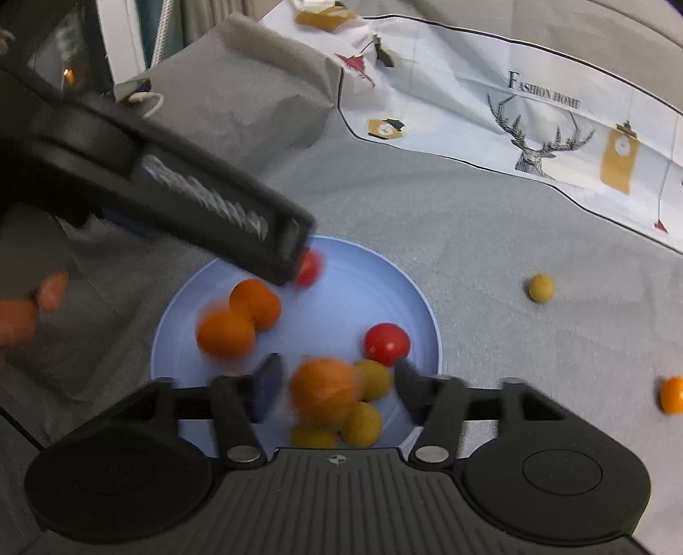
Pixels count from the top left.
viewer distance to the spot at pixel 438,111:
45.4cm
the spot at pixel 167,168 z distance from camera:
6.2cm
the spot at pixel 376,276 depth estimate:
24.4cm
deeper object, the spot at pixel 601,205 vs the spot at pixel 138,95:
the spot at pixel 601,205
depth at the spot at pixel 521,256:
28.1cm
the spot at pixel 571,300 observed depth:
24.5cm
